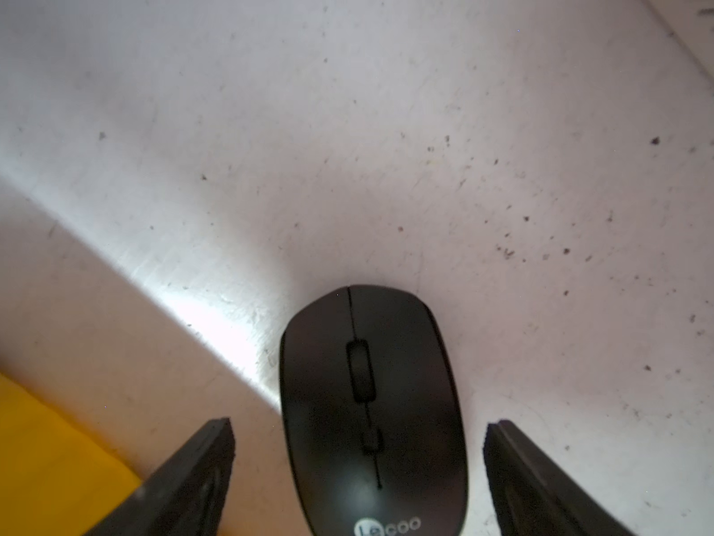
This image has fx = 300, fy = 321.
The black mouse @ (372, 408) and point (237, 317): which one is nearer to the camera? black mouse @ (372, 408)
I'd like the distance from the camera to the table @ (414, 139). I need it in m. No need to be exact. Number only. 0.10
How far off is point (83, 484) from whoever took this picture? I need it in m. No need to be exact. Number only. 0.10
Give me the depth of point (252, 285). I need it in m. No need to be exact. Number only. 0.11
